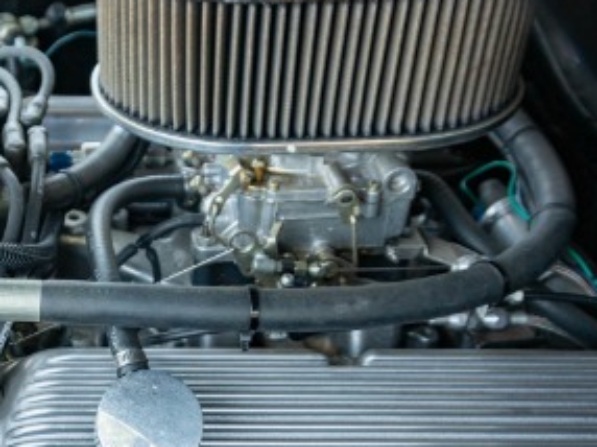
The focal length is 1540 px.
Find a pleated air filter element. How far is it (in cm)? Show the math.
Location: (305, 21)
Endpoints: (101, 9), (527, 30)
Size in pixels = sqrt((527 - 101)^2 + (30 - 9)^2) = 427 px
Actual size: about 30.0 cm
Distance = focal length * actual size / size in pixels = 1540 * 30.0 / 427 = 108.2 cm
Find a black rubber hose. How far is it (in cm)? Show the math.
Location: (268, 301)
Endpoints: (42, 310), (502, 293)
Size in pixels = sqrt((502 - 42)^2 + (310 - 293)^2) = 460 px
Actual size: about 31.4 cm
Distance = focal length * actual size / size in pixels = 1540 * 31.4 / 460 = 105.1 cm
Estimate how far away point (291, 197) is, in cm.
114.9
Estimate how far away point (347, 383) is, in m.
1.097
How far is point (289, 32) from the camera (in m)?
1.059
